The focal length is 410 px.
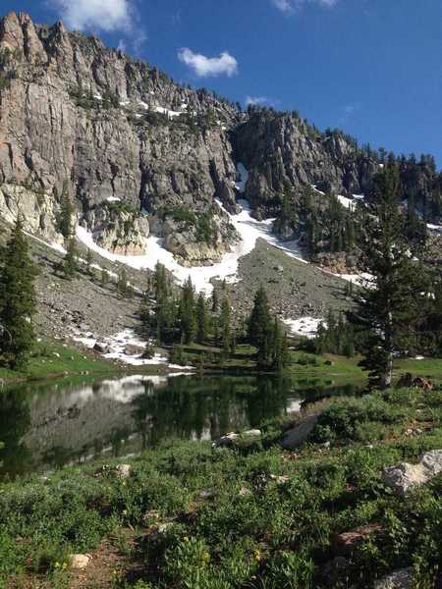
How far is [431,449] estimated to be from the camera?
11039 mm

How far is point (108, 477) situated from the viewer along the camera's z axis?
1508 cm

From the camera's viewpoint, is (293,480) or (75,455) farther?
(75,455)

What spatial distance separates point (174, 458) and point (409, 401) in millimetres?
11328

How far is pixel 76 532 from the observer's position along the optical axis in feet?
31.4

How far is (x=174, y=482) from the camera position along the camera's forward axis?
1245 cm

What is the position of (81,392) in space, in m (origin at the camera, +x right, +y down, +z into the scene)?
(-19.37, 13.53, 56.22)

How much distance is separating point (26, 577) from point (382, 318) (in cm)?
3478

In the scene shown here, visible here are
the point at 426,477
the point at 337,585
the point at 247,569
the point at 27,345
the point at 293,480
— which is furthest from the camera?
the point at 27,345

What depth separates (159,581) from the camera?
6656mm

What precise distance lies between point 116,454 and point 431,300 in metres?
31.0

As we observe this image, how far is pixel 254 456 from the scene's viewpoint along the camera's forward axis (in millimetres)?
15039

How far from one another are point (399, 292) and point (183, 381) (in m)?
50.3

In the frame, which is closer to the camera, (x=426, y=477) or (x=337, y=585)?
(x=337, y=585)

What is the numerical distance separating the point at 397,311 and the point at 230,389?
36.8 metres

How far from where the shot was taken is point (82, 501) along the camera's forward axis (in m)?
11.8

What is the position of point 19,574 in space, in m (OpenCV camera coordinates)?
(-3.96, 5.50, 7.97)

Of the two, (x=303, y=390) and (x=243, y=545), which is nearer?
(x=243, y=545)

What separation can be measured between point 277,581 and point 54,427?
32655mm

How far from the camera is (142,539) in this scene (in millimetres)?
9094

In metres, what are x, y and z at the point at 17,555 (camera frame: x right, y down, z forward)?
(-4.35, 5.56, 8.66)

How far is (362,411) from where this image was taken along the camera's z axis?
16484 millimetres

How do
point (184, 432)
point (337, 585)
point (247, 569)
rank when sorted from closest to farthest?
point (337, 585) < point (247, 569) < point (184, 432)
